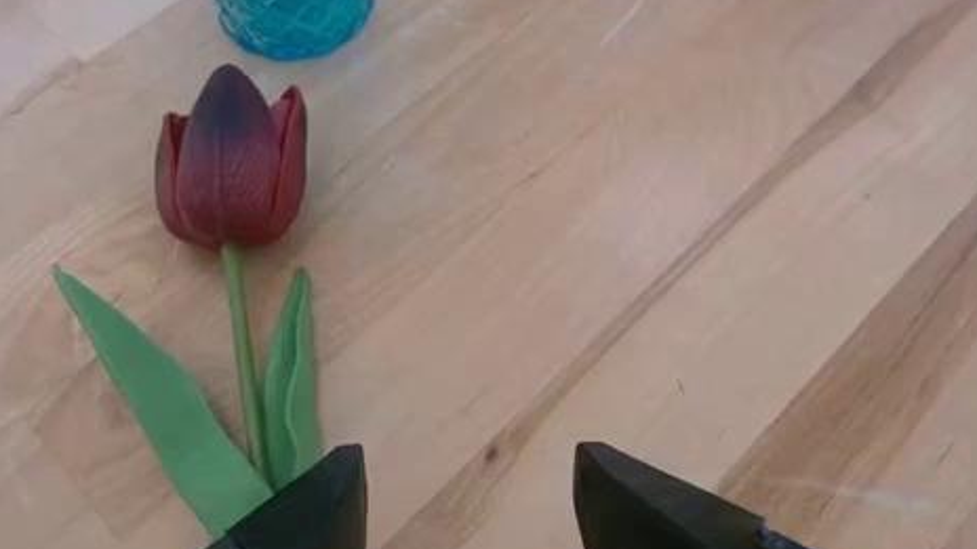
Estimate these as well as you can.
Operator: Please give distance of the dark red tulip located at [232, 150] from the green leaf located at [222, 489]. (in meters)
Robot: Looks like 0.086 m.
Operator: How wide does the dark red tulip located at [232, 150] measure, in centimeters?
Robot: The dark red tulip located at [232, 150]: about 4.0 cm.
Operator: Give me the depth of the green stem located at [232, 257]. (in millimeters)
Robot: It's about 193 mm away.
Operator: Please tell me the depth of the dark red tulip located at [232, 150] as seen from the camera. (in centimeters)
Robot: Roughly 17.4 cm from the viewpoint.
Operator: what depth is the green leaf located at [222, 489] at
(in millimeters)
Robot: 168 mm, roughly.
